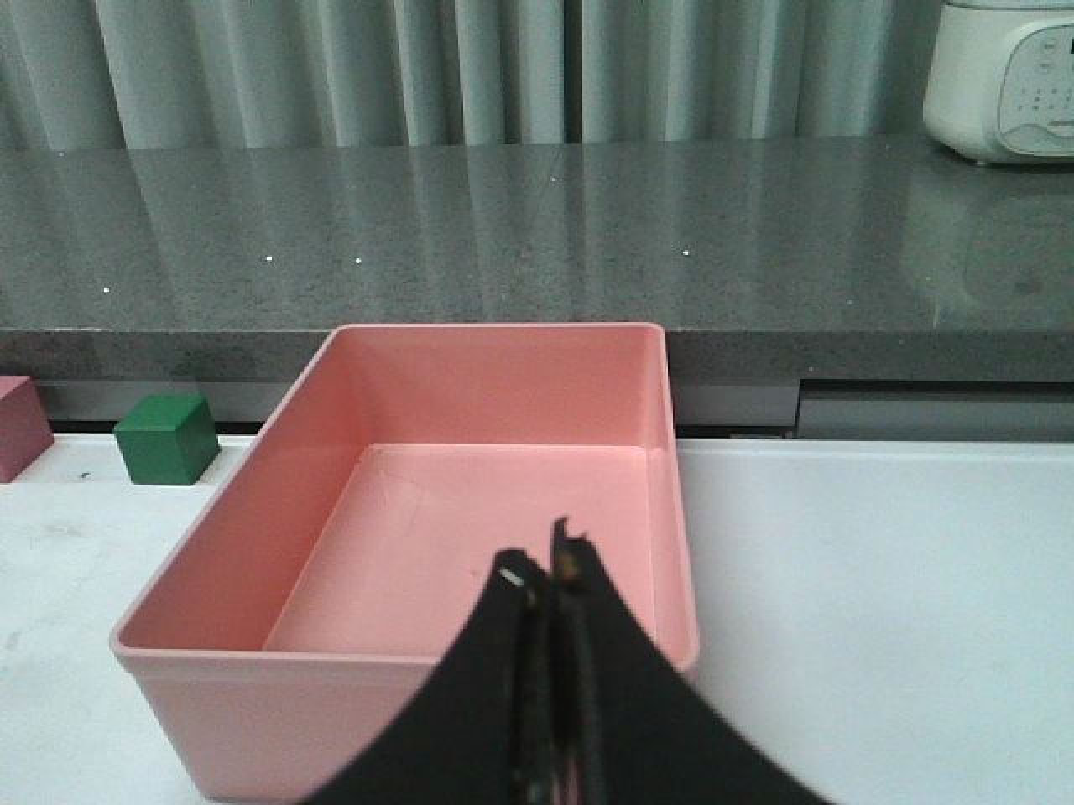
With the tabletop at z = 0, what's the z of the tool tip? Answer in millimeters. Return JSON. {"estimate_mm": 268}
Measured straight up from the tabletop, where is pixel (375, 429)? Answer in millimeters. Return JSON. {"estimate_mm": 16}
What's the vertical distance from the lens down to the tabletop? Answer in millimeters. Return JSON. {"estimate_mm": 352}
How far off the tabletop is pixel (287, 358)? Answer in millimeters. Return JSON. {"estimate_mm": 70}
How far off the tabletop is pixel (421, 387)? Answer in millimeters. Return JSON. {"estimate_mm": 53}
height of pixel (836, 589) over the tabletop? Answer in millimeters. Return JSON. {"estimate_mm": 0}
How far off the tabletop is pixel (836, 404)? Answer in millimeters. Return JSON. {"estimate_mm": 23}
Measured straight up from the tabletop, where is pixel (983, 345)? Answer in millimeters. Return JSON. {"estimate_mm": 79}
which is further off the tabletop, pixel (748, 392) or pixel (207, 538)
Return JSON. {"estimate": "pixel (207, 538)"}
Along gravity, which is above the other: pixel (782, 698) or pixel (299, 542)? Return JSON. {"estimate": "pixel (299, 542)"}
